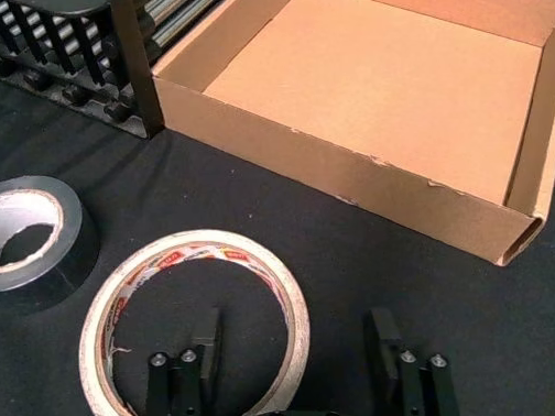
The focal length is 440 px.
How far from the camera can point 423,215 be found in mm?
204

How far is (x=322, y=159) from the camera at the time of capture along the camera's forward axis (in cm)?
20.9

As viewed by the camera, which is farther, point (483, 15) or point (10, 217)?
point (483, 15)

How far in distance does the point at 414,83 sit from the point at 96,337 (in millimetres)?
236

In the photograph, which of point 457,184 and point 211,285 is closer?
point 211,285

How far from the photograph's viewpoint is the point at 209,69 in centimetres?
27.1

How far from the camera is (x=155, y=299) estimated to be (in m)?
0.20

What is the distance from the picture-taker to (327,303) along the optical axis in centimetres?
19.4

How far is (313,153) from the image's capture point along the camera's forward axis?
0.686 ft

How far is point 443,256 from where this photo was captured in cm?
20.7

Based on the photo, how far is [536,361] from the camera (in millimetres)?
179

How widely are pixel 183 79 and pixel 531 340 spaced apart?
0.719 feet

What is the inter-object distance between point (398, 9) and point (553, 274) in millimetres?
231

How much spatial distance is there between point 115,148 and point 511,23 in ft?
0.93

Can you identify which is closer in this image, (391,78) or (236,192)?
(236,192)

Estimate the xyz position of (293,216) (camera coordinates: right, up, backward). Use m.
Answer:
(0.008, -0.004, -0.221)

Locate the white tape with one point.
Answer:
(195, 330)

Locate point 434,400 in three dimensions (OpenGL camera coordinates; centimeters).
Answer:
(5.3, -6.5, -14.8)
